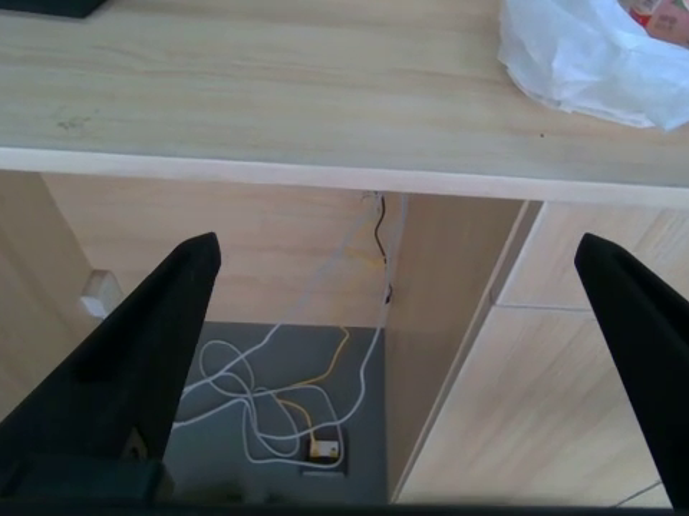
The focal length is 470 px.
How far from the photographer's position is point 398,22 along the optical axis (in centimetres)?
47.9

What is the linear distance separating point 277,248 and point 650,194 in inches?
32.71

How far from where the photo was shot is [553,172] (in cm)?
32.9

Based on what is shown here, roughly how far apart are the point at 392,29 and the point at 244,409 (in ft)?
3.205

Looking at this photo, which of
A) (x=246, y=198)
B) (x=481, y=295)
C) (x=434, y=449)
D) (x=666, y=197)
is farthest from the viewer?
(x=246, y=198)

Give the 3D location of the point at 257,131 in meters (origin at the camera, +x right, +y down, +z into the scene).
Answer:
(-0.061, -0.092, 0.350)

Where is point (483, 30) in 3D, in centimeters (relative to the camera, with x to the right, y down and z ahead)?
(14.3, -23.1, 47.5)

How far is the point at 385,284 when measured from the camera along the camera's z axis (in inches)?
45.05

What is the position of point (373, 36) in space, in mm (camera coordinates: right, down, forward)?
(31, -214, 458)

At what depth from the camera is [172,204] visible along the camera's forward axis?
0.988m

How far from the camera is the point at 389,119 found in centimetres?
36.5

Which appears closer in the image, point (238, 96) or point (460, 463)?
point (238, 96)

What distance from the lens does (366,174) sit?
1.069 ft

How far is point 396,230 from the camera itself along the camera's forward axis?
3.239 ft

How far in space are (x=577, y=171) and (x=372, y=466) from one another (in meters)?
0.956

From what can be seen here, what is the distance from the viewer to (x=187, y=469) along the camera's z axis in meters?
1.099

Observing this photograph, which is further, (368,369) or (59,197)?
(368,369)

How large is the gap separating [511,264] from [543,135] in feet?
0.357

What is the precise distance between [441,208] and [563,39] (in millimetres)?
349

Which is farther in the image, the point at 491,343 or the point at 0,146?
the point at 491,343

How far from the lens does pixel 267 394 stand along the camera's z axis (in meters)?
1.194

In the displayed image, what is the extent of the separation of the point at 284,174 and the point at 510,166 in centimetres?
15.9

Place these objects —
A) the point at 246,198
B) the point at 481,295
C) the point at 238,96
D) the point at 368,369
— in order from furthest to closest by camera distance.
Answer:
the point at 368,369
the point at 246,198
the point at 481,295
the point at 238,96
